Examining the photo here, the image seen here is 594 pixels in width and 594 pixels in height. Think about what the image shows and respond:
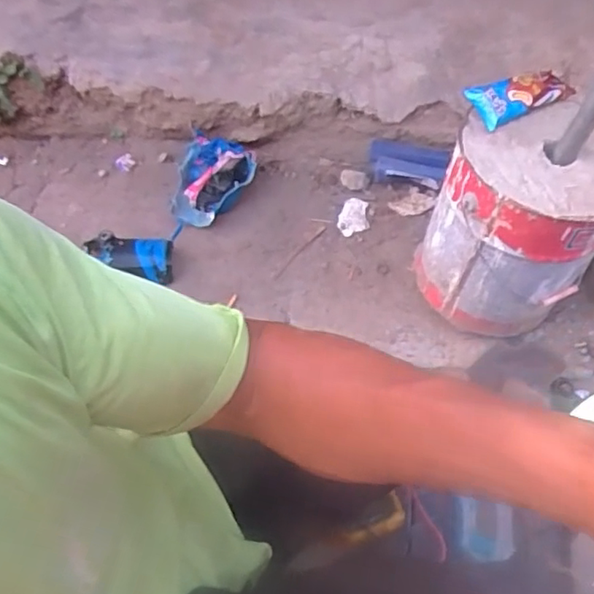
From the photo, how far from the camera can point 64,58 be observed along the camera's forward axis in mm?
1379

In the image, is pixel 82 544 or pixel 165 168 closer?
pixel 82 544

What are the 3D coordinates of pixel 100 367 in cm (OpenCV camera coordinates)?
(-10.7, 3.8, 31.2)

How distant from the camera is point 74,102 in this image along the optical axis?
1436mm

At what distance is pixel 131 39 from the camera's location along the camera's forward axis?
4.647 feet

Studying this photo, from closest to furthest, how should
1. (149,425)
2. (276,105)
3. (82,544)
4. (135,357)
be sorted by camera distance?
1. (82,544)
2. (135,357)
3. (149,425)
4. (276,105)

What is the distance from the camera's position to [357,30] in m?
1.342

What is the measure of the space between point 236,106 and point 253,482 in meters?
0.876

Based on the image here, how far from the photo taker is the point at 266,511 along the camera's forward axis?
0.834 meters

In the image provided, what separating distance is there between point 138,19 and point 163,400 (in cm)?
137.1

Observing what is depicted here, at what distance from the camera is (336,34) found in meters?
1.348

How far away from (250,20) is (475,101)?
0.753m

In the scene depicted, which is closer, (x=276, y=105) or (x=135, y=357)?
(x=135, y=357)

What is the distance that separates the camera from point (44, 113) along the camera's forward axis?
141.6 cm

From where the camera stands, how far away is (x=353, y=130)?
55.38 inches

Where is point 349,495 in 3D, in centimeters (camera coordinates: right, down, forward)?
(7.6, 28.4, 82.0)

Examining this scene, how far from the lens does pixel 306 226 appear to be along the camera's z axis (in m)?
1.283

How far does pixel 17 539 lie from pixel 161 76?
4.294 ft

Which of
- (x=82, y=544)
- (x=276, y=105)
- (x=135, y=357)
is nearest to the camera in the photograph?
(x=82, y=544)

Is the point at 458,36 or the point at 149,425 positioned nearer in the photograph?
the point at 149,425

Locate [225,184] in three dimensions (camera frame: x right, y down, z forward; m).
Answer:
(-0.162, -0.255, 1.294)

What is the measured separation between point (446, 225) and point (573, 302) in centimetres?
34.7

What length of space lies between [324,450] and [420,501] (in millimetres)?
571
